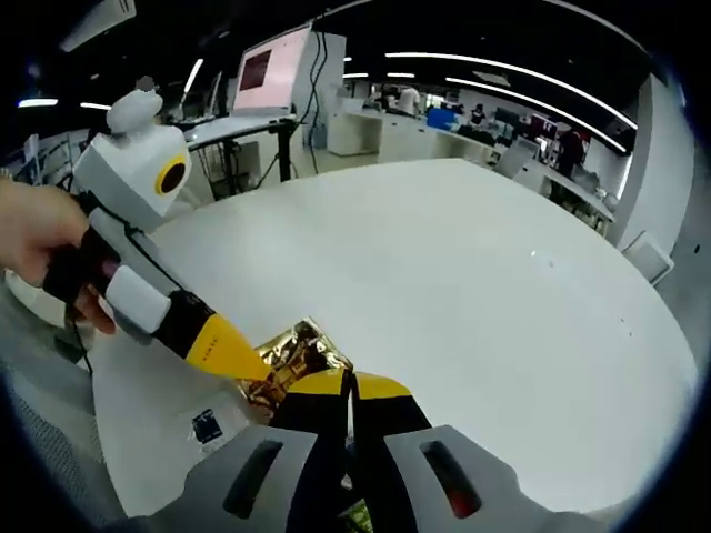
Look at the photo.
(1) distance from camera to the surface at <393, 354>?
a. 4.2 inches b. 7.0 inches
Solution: b.
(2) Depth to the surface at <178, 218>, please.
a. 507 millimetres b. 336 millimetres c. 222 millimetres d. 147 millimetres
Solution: b.
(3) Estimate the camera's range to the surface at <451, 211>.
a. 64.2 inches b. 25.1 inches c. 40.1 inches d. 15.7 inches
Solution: d.
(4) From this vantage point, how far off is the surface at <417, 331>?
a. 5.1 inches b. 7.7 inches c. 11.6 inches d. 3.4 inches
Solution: b.
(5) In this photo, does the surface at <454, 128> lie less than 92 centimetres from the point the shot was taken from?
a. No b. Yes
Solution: a.
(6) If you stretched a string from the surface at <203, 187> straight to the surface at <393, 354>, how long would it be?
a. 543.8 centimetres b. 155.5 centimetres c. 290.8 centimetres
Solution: b.
